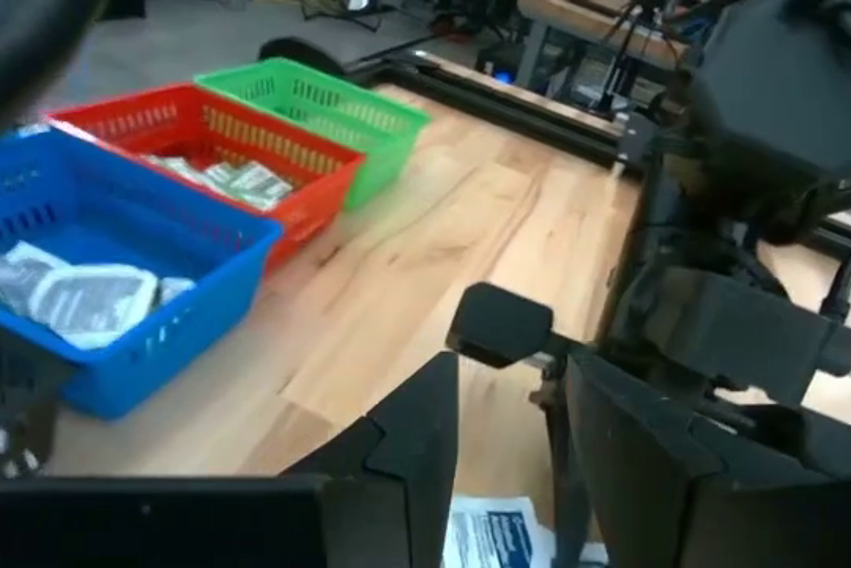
Prompt: How far the fingers are from the blue bin near (59, 196)? Use a full sentence.
Response: Measured at the fingertips, my distance to the blue bin near (59, 196) is 12.2 inches.

Prompt: How far is it from the fingertips to the white packet near (93, 300)? Use a full sentence.
Response: Measured at the fingertips, my distance to the white packet near (93, 300) is 9.3 inches.

